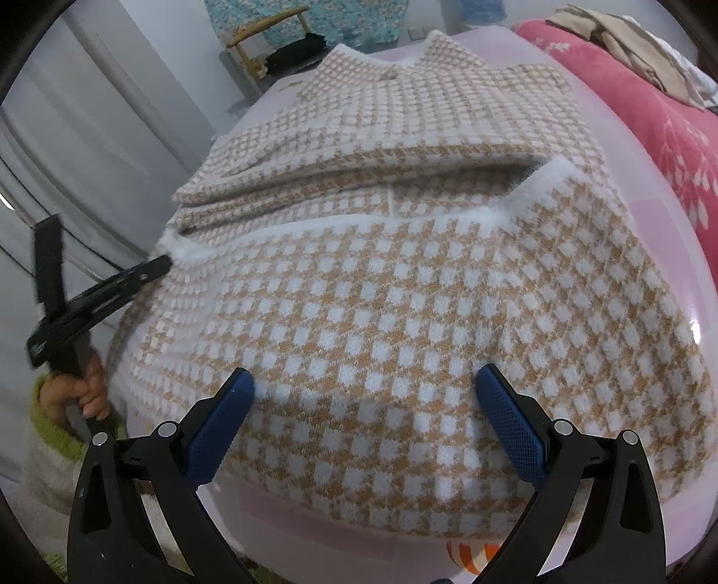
The camera depth at the spot at (326, 315) is 121 mm.
The camera depth at the spot at (375, 226) is 138 mm.
distance from the spot at (386, 411) to the spot at (318, 508) is roughly 53 mm
